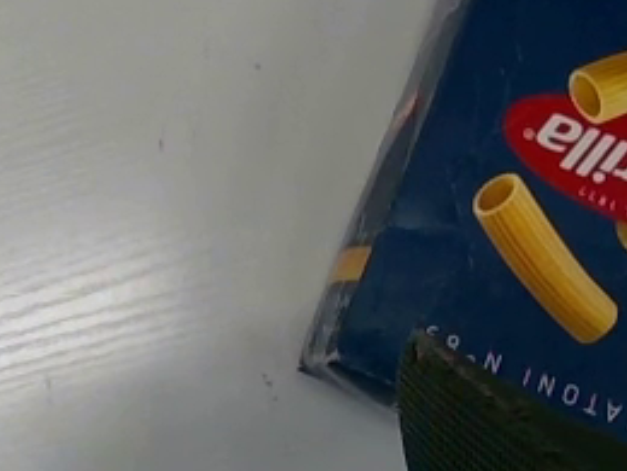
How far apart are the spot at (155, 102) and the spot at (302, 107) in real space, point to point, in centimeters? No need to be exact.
6 centimeters
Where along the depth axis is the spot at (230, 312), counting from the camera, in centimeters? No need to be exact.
37 centimeters
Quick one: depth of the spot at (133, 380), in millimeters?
357 millimeters
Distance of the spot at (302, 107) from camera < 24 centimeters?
No
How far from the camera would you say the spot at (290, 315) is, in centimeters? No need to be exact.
37 centimeters
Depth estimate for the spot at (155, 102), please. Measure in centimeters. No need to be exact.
37 centimeters
